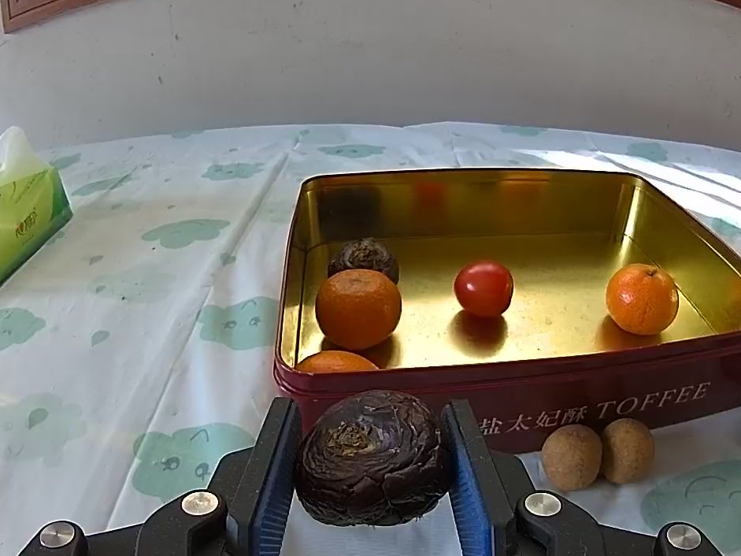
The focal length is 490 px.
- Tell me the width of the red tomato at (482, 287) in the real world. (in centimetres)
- 3.0 cm
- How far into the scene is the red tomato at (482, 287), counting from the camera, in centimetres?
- 24.1 cm
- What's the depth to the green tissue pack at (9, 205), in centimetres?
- 30.1 cm
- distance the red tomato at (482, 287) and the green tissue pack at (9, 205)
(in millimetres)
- 352 mm
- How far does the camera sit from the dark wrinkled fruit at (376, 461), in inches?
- 3.9 in
